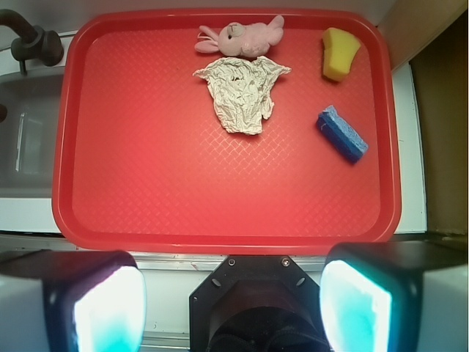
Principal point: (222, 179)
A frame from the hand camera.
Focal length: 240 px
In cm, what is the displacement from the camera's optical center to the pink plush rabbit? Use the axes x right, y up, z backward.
[2.1, 17.7, -29.2]
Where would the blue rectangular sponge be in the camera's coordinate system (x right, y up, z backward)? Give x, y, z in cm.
[13.9, 5.3, -27.5]
